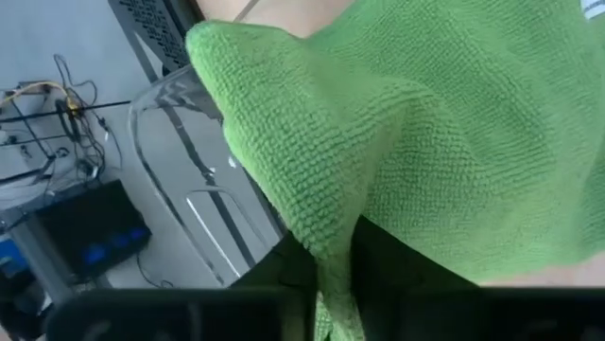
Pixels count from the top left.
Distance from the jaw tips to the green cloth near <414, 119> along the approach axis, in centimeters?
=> 0.8cm
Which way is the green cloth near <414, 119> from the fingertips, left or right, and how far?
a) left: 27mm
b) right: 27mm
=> b
